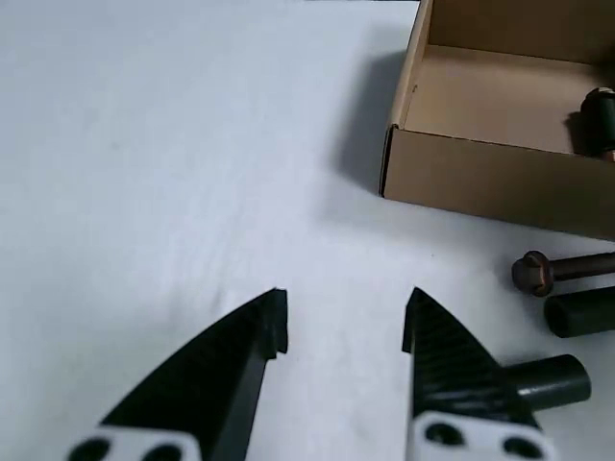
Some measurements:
- How far from the camera would you say the point at (202, 103) is? No need to be exact.
- About 30 centimetres from the camera.
- How far does the camera sit from the point at (346, 241)? No need to be exact.
- About 23 centimetres from the camera.
- distance from camera to the point at (124, 350)? No need to be exact.
- That's 20 centimetres.
- Measure how far the point at (256, 24) and the point at (124, 350) are from each other. No need to be exact.
- About 28 centimetres.
